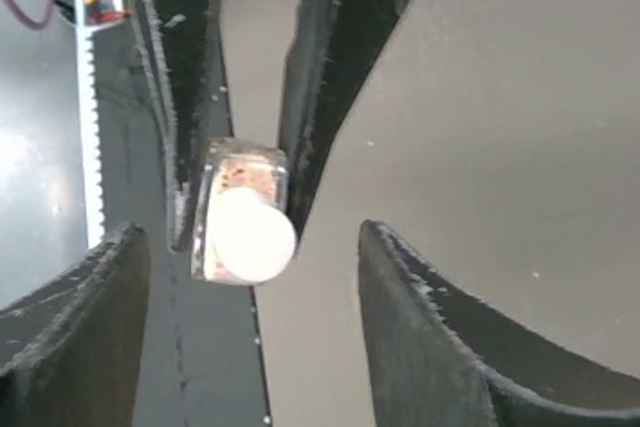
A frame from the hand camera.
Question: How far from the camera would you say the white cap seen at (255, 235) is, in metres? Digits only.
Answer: 0.157

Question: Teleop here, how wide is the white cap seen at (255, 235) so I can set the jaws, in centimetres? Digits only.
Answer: 1.7

